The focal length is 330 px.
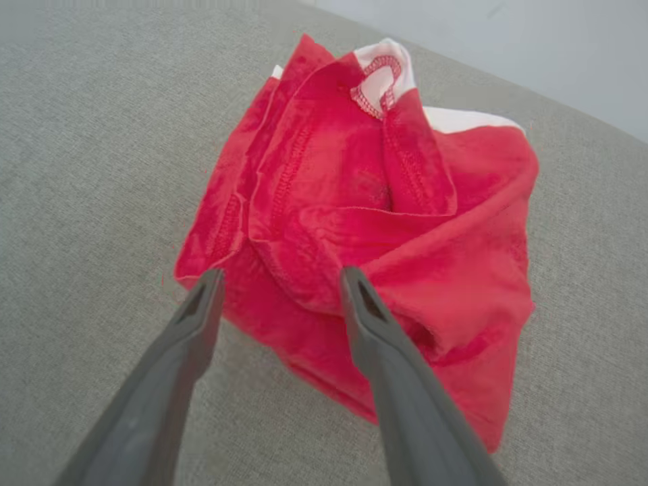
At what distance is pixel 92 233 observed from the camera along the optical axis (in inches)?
7.48

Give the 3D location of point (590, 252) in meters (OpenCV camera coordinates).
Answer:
(0.174, 0.007, 0.228)

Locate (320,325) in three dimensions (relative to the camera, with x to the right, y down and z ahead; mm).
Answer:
(-2, 37, 145)

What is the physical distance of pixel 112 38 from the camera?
28.1 centimetres

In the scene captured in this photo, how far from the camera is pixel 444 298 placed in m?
0.142

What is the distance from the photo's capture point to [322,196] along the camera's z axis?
0.159 metres

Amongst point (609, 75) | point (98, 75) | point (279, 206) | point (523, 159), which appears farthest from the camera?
point (609, 75)

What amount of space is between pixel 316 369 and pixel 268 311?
0.034 meters

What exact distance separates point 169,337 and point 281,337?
7.0 cm

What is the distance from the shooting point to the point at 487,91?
1.066 feet

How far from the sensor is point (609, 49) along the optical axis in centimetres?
42.3

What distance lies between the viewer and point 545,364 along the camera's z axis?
185mm

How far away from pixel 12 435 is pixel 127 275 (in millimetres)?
98

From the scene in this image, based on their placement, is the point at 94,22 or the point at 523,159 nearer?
the point at 523,159

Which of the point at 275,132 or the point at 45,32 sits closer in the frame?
the point at 275,132

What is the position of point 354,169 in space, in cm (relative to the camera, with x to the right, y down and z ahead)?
(1.5, -3.7, 17.1)

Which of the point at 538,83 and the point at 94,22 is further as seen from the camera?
the point at 538,83

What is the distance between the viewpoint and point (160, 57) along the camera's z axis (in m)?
0.272

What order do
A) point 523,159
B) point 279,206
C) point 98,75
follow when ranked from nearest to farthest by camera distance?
1. point 279,206
2. point 523,159
3. point 98,75

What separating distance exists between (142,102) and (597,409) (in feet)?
1.137

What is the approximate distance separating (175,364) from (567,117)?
38.8 centimetres

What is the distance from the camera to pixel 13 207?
0.192 meters

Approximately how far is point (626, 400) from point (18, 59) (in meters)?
0.488
